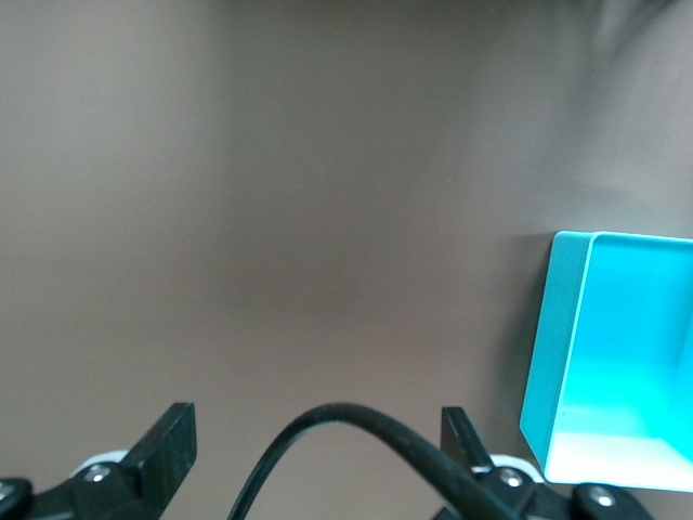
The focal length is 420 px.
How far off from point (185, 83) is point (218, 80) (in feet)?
0.121

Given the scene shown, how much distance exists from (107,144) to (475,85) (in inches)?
16.88

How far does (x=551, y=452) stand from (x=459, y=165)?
34.5 cm

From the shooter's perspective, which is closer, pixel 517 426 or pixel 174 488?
pixel 174 488

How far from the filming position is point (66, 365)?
525 mm

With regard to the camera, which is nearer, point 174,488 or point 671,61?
point 174,488

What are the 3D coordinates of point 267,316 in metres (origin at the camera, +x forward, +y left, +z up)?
(0.519, 0.101, -0.068)

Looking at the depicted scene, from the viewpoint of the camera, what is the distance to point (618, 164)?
49.6 cm

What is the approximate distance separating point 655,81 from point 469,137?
8.84 inches

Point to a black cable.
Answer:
(368, 417)

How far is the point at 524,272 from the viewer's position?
1.699 ft

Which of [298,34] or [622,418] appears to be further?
[622,418]

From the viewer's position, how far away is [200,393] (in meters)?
0.535

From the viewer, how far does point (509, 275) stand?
1.700 feet

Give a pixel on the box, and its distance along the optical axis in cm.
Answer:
[552,337], 49.0 cm

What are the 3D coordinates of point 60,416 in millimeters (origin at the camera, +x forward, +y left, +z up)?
(536, 374, -200)

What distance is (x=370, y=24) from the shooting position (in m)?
0.462

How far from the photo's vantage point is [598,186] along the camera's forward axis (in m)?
0.500

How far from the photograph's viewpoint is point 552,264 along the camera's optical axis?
1.665 ft
